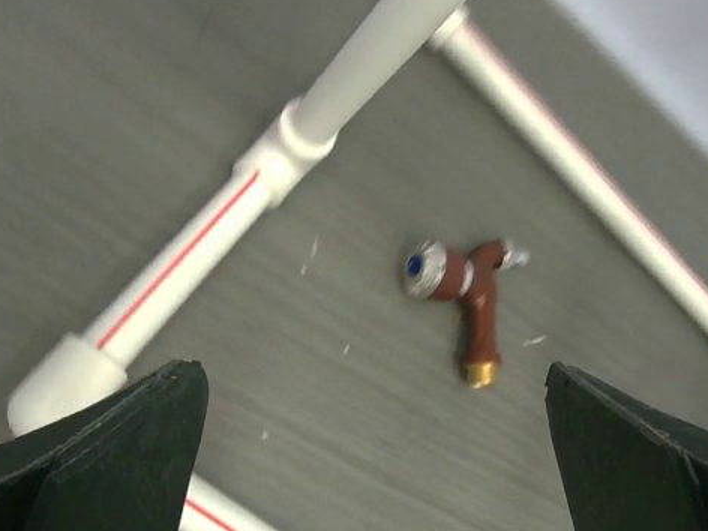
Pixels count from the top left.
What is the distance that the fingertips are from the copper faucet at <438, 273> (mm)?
227 mm.
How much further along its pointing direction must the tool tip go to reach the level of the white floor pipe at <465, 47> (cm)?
35.7 cm.
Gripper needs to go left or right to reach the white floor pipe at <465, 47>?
Right.
